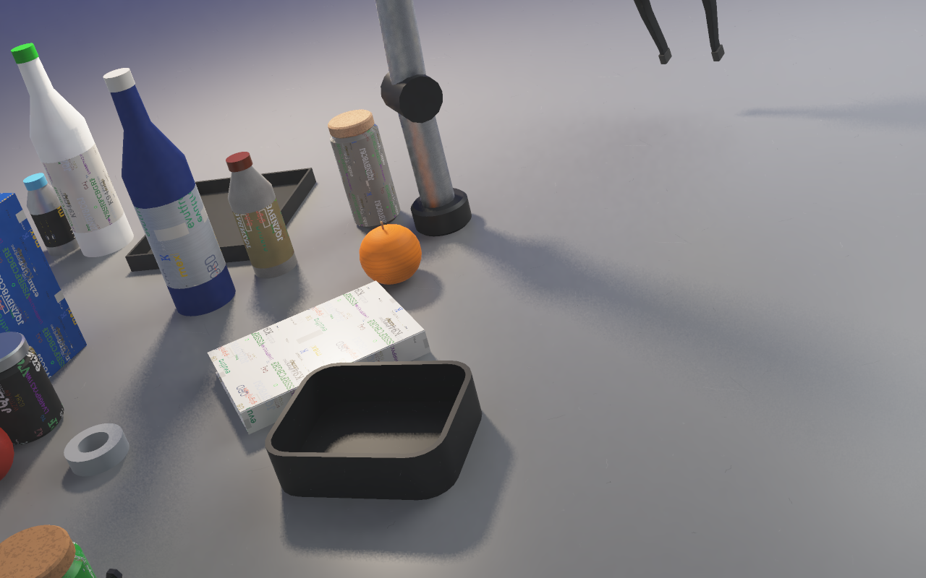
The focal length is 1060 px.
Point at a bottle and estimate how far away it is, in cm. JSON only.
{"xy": [259, 219], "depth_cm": 129.4}
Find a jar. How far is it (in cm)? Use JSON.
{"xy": [364, 168], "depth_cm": 134.6}
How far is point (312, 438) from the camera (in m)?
1.017
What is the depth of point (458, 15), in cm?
217.5
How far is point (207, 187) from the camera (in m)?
1.614
